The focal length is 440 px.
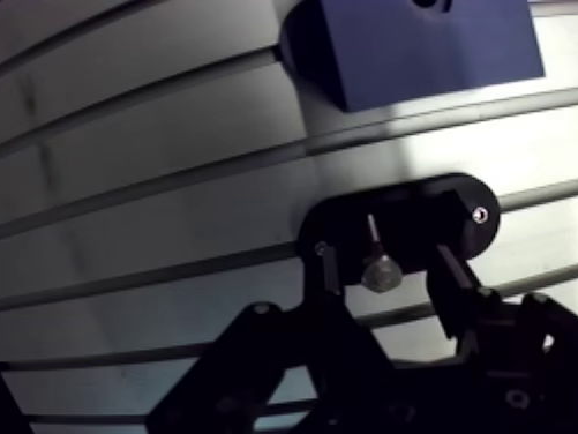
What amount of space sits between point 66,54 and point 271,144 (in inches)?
5.24

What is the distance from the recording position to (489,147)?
20.9 cm

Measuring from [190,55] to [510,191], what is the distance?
7.11 inches

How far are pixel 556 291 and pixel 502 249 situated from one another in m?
0.048

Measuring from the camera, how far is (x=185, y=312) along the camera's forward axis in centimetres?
24.8

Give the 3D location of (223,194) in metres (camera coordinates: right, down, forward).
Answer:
(-0.034, -0.012, 0.230)

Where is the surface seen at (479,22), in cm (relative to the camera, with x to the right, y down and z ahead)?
(6.5, -6.8, 13.3)

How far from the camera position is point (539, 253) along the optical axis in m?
0.217

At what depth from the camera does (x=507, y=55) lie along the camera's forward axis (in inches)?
5.28

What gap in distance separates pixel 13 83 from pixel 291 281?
209 mm

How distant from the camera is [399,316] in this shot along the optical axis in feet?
0.783

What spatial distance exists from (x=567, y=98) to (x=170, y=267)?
24.4 cm

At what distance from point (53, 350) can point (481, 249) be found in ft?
0.918

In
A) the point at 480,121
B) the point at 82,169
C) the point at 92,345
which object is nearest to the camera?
the point at 480,121

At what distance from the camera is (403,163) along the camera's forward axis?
216mm

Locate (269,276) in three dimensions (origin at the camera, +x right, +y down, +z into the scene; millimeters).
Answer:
(-11, 32, 237)

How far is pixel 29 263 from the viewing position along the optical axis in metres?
0.255

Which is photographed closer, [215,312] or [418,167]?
[418,167]

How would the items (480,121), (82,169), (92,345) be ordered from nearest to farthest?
1. (480,121)
2. (82,169)
3. (92,345)

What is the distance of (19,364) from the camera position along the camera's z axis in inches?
11.06

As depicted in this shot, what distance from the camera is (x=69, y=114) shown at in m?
0.232

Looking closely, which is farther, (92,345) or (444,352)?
(92,345)

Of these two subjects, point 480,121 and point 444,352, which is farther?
point 444,352
